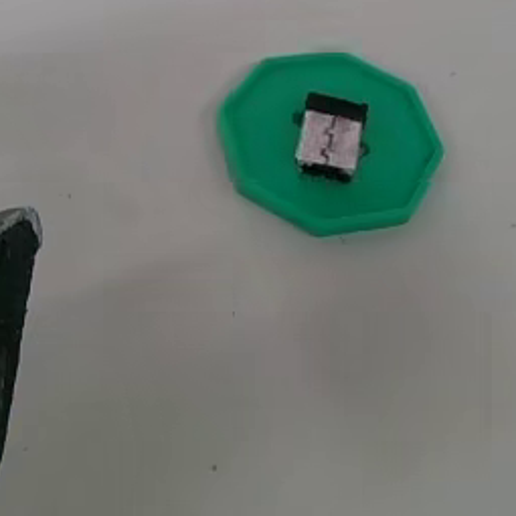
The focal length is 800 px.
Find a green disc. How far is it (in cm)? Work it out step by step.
Pixel: (383, 195)
Endpoints: (231, 93), (424, 190)
Apparent span = sqrt((424 - 231)^2 + (190 - 93)^2) = 216 px
Actual span: about 4.6 cm
Depth = focal length * actual span / apparent span = 800 * 4.6 / 216 = 17.0 cm
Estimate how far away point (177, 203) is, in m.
0.163
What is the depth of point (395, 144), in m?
0.174
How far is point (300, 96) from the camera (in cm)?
18.0
